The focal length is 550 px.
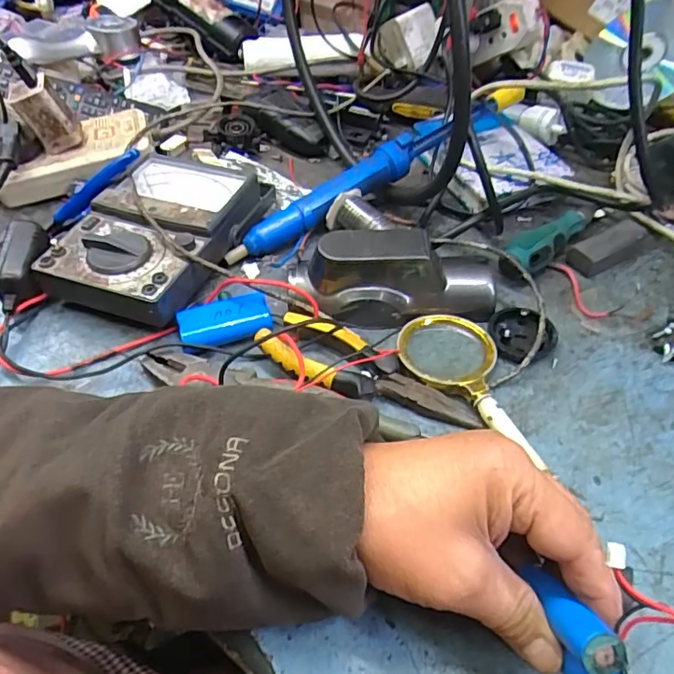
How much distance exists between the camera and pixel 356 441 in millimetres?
232

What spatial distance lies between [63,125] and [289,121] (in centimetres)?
21.6

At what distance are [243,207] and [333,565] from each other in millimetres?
330

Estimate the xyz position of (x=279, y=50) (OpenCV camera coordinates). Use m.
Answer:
(-0.067, -0.333, 0.638)

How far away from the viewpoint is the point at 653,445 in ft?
1.131

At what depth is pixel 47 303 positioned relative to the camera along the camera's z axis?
0.432m

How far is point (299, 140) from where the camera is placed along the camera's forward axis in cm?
57.8

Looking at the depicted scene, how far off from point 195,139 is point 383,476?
0.503 meters

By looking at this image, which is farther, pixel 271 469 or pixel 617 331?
pixel 617 331

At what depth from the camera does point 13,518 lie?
0.785ft

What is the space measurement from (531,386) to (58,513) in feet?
0.971

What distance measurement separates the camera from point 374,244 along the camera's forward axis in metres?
0.403

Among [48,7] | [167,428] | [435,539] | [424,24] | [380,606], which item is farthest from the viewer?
[48,7]

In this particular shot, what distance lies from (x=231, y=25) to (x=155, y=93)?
15.5 centimetres

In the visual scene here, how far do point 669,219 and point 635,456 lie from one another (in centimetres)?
25.8

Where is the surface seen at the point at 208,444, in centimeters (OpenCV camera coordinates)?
(-5.6, 4.7, 24.1)

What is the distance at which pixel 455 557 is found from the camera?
0.221 metres

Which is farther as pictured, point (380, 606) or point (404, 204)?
point (404, 204)

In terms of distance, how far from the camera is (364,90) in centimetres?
59.3

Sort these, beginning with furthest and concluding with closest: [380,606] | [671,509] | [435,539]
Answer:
1. [671,509]
2. [380,606]
3. [435,539]

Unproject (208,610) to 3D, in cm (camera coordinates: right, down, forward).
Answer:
(-5.7, 12.1, 24.3)

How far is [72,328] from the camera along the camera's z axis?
0.424 m

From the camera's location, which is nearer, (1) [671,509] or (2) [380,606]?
(2) [380,606]
